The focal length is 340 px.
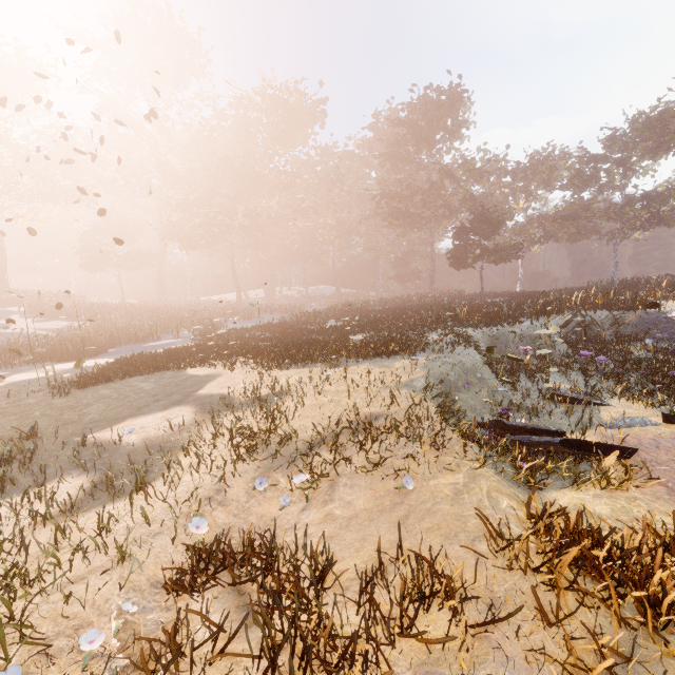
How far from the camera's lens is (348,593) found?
11.3 ft

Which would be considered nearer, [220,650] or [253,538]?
[220,650]

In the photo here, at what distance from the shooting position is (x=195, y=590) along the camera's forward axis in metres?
3.62

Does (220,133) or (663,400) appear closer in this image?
(663,400)

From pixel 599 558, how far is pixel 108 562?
212 inches

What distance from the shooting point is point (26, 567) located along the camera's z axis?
11.7ft

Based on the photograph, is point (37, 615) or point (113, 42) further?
point (113, 42)

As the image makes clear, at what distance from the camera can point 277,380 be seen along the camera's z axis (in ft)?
32.6

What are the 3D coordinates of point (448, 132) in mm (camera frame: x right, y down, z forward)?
(14681, -27067, 44531)

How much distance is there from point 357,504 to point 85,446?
5.97 m

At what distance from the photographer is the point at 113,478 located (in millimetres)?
5754

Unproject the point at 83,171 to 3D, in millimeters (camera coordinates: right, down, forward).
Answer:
(-29381, -19241, 39094)

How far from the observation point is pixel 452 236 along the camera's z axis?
112 ft

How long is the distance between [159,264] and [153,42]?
29.7 meters

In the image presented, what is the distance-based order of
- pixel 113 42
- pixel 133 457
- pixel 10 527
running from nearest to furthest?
pixel 10 527, pixel 133 457, pixel 113 42

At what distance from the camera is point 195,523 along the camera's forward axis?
4160 mm

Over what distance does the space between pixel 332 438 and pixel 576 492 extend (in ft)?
12.2

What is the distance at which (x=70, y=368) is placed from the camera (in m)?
15.0

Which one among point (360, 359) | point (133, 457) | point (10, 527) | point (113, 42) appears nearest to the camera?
point (10, 527)

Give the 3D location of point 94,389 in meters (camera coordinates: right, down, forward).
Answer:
(-7.66, 1.65, 10.64)

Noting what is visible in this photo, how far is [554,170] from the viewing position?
4566 cm

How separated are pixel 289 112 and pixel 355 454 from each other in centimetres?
5791

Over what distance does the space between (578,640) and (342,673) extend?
6.31 feet
